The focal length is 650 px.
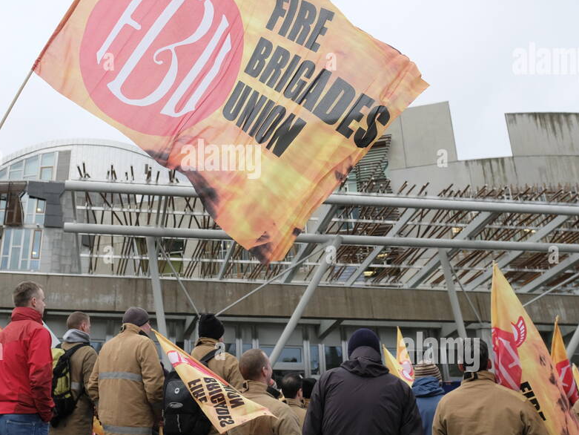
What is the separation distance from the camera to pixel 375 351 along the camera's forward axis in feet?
16.3

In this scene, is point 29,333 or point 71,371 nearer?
point 29,333

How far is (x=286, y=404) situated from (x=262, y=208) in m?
1.80

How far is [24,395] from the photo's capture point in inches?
198

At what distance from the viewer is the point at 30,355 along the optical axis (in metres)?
5.12

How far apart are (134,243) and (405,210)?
19.5ft

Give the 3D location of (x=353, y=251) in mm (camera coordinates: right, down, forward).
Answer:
(1527, 814, 16168)

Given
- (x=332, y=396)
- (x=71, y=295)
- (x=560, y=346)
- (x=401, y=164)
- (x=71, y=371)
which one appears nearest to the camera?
(x=332, y=396)

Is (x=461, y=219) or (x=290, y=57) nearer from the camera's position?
(x=290, y=57)

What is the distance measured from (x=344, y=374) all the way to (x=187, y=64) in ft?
9.14

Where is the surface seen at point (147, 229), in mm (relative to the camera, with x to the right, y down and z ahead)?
(-2813, 229, 12712)

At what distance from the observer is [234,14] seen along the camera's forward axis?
5553mm

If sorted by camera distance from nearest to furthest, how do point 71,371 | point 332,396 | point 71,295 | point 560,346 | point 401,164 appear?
1. point 332,396
2. point 71,371
3. point 560,346
4. point 71,295
5. point 401,164

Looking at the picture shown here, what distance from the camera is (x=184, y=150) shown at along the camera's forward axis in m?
5.18

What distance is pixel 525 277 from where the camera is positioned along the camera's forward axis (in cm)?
1881

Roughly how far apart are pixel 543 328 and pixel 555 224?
4898 millimetres

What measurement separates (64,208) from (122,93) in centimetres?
872

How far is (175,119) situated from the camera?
524 cm

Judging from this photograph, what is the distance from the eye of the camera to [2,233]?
16.1 metres

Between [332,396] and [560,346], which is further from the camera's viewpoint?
[560,346]

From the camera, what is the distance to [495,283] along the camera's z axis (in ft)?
24.5

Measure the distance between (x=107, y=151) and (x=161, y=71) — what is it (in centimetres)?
2597

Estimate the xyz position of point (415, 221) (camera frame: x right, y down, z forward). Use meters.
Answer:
(2.75, 0.08, 14.72)
